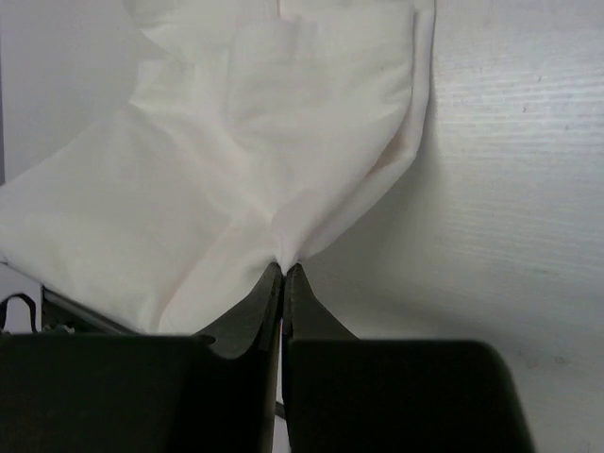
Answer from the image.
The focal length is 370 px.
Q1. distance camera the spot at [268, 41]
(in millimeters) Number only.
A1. 267

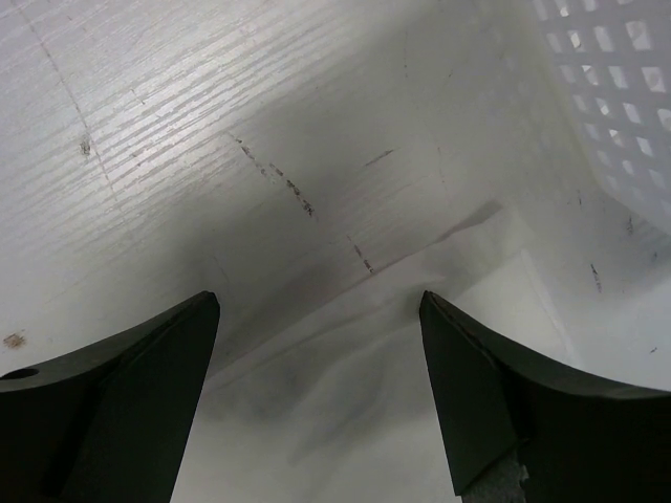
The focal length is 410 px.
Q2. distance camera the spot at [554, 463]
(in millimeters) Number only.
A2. 62

